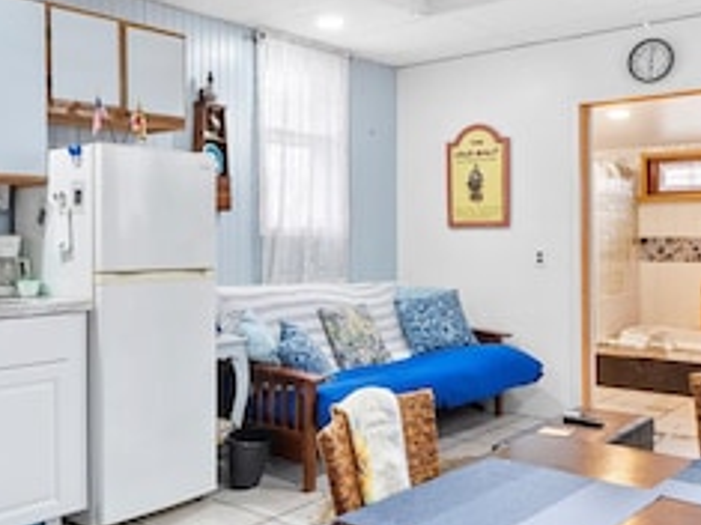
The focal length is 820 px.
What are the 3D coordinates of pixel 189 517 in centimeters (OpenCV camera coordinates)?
(-73, 112, 358)

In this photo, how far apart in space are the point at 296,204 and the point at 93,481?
249 centimetres

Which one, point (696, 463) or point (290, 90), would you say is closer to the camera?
point (696, 463)

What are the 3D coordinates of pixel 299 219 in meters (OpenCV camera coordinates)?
(-0.36, -0.28, 5.35)

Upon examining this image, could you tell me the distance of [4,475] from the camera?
298 cm

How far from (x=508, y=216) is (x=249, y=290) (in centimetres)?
199

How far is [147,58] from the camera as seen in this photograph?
4.07 meters

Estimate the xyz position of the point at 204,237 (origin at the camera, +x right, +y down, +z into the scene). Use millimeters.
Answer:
(-685, -117, 3711)

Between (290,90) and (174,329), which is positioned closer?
(174,329)

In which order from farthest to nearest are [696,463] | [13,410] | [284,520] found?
[284,520], [13,410], [696,463]

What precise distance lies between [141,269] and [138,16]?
5.64ft

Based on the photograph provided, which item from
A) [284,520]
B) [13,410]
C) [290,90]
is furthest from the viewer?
[290,90]

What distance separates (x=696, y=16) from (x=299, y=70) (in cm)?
239

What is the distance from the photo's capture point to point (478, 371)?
504cm

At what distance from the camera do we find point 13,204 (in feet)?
12.2

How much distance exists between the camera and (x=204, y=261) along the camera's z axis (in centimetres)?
371

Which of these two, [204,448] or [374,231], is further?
[374,231]

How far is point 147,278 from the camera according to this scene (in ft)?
11.4

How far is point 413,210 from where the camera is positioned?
247 inches

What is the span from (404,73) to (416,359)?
2.35 m

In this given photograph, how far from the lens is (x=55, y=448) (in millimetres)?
3154

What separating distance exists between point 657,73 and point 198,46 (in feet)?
9.07

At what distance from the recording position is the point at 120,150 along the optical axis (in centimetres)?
333
